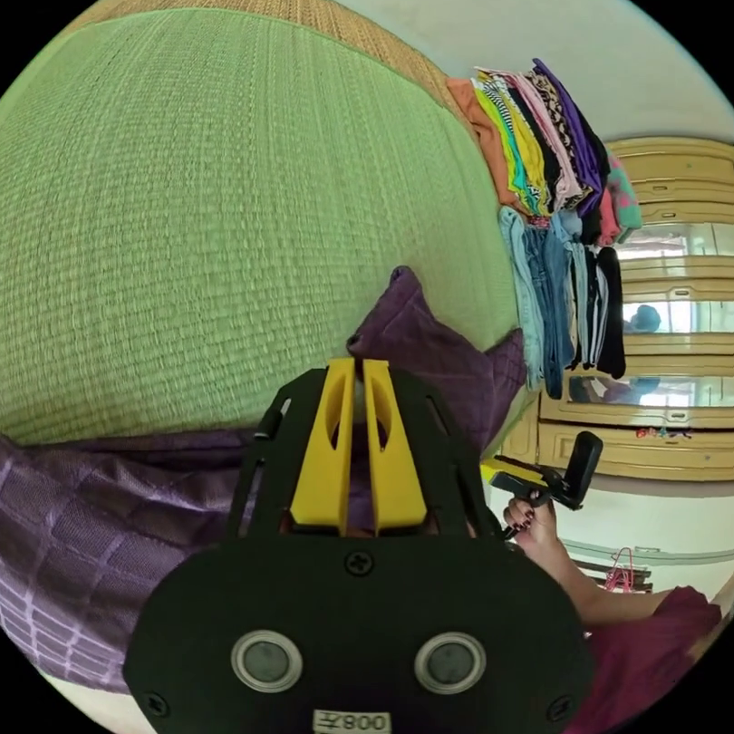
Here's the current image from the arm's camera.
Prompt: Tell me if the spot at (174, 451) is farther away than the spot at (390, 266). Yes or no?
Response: no

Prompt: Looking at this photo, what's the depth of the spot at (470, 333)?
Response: 47.2 cm

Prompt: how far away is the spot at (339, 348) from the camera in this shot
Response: 27.2 cm

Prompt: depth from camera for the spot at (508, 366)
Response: 60.6 cm

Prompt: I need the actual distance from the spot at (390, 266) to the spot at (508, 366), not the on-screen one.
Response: 45.6 cm

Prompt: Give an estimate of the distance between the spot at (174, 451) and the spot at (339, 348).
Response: 18.8 cm

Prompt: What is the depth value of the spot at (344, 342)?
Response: 27.7 cm

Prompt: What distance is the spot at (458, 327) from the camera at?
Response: 44.1 cm

